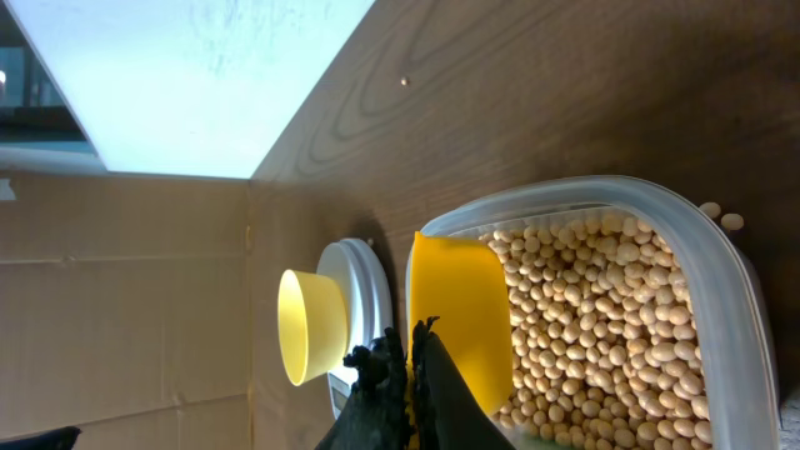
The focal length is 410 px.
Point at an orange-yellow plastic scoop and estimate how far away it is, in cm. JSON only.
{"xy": [459, 293], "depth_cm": 12.4}
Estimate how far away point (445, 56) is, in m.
0.334
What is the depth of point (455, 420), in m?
0.061
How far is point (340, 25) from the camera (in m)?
0.496
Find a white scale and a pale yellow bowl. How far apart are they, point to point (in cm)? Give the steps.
White scale: pixel (348, 264), depth ~ 41.0 cm
Pale yellow bowl: pixel (313, 311), depth ~ 38.4 cm
Difference across the image ~ 5.2 cm
Depth difference = 41.0 - 38.4 = 2.6 cm
Straight-line distance = sqrt(difference across the image**2 + depth difference**2) = sqrt(5.2**2 + 2.6**2) = 5.8 cm
